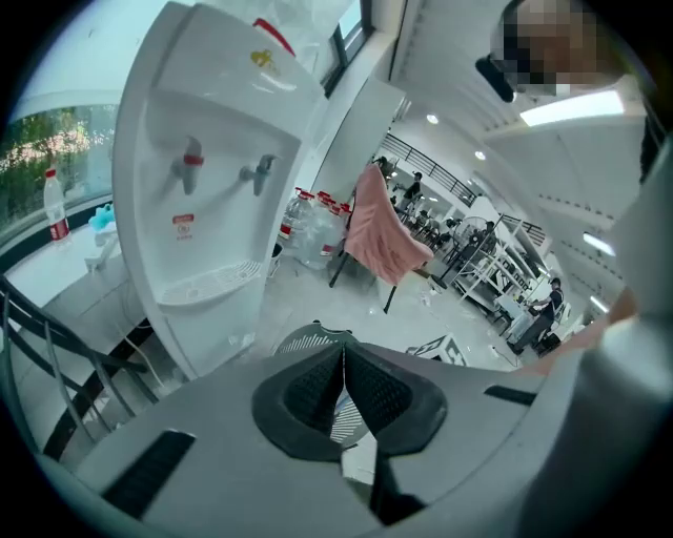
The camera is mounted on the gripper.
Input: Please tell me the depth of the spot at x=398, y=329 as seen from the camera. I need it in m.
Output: 1.09 m
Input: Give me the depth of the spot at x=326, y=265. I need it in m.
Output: 1.28 m
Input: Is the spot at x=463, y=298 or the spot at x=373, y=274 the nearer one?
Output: the spot at x=373, y=274
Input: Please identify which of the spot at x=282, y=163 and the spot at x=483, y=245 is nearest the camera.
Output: the spot at x=282, y=163
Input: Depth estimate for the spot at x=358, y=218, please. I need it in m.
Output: 1.02 m
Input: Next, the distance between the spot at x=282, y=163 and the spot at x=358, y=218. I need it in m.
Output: 0.82 m
